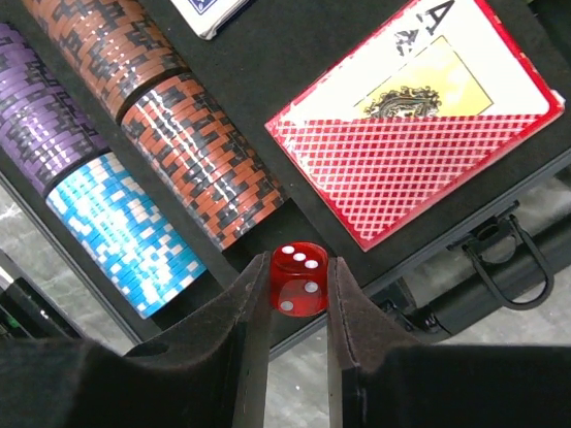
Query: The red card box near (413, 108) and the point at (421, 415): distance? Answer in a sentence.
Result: It comes to 5.6 in.
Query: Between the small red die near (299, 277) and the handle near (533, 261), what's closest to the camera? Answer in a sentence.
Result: The small red die is closest.
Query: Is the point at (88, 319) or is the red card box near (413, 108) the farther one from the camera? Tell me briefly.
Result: Probably the point at (88, 319).
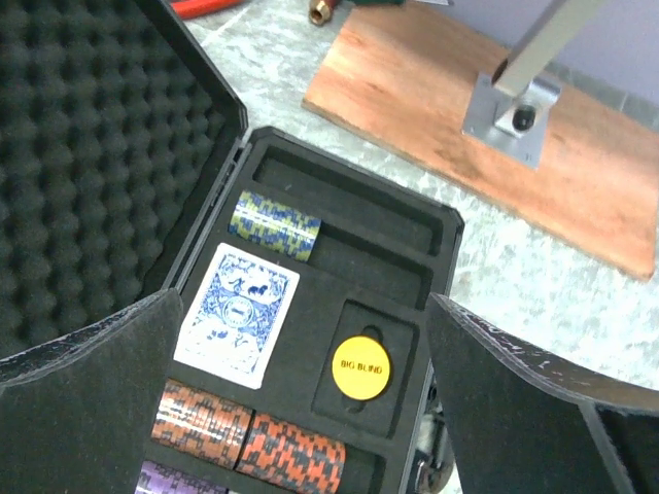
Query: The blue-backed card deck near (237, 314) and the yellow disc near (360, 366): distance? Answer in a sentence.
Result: It comes to 4.2 in.
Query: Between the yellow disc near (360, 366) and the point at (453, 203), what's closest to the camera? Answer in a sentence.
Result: The yellow disc near (360, 366) is closest.
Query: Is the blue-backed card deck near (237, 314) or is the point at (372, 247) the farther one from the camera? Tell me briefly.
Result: Probably the point at (372, 247).
